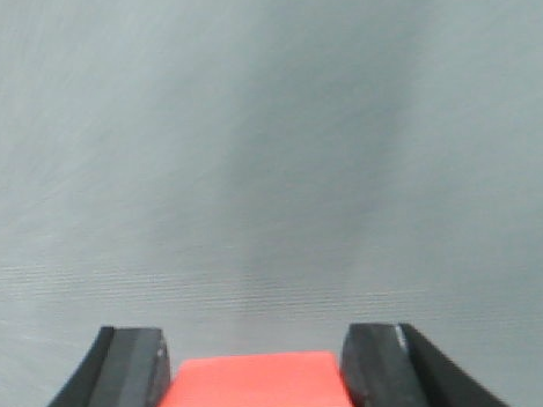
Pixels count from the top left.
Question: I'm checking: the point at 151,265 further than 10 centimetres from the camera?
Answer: Yes.

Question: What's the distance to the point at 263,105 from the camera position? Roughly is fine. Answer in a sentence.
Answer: Its depth is about 22 centimetres.

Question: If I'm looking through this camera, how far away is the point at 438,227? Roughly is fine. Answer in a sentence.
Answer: That's 21 centimetres.

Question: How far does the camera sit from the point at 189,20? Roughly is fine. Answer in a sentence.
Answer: The point at 189,20 sits about 22 centimetres away.

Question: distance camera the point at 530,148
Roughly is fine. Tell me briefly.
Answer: Approximately 22 centimetres.

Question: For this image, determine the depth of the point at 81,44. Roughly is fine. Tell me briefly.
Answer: Estimated at 22 centimetres.

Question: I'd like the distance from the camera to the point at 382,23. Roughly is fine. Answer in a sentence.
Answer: The depth is 22 centimetres.

